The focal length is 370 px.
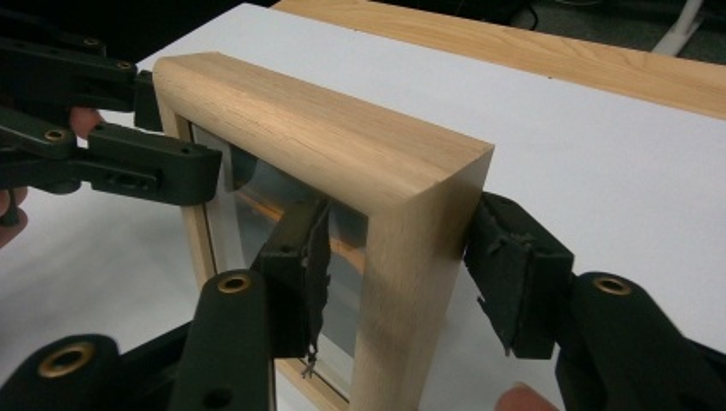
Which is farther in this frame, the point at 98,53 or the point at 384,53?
the point at 384,53

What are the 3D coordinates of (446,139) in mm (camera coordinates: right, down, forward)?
(19, -15, 85)

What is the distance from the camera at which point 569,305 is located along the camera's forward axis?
0.068m

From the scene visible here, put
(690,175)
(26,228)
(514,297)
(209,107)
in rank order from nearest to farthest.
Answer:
(514,297)
(209,107)
(690,175)
(26,228)

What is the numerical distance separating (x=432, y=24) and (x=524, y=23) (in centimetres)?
127.4

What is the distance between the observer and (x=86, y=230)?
260 mm

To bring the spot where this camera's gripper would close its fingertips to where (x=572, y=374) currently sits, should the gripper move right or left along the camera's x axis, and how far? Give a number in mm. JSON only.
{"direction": "right", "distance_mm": 28}

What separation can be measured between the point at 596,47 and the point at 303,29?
28.5 centimetres

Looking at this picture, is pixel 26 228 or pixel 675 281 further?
pixel 26 228

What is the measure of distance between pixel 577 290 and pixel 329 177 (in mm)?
52

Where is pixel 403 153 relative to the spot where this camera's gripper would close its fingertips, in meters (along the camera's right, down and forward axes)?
(-0.001, -0.017, -0.036)

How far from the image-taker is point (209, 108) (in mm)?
104

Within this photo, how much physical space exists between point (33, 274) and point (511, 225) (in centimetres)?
29.7

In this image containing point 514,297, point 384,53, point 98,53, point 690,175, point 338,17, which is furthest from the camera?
point 338,17

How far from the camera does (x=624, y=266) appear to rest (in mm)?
178

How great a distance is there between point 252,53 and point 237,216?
0.984 ft

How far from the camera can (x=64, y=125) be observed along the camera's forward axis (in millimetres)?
157

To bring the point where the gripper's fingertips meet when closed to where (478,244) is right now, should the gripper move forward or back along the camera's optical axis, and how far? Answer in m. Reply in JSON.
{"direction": "back", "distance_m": 0.021}

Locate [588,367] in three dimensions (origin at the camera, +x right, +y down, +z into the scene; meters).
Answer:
(0.037, 0.027, 0.060)

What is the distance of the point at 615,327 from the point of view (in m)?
0.057

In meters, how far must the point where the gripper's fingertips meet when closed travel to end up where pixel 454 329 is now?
0.087

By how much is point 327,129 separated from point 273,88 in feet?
0.099

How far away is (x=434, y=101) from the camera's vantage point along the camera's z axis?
0.285 meters

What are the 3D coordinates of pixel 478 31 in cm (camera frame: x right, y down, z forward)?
(11.8, -17.7, 37.7)

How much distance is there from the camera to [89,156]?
120 mm

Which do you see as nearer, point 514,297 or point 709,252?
point 514,297

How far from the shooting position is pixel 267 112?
91 mm
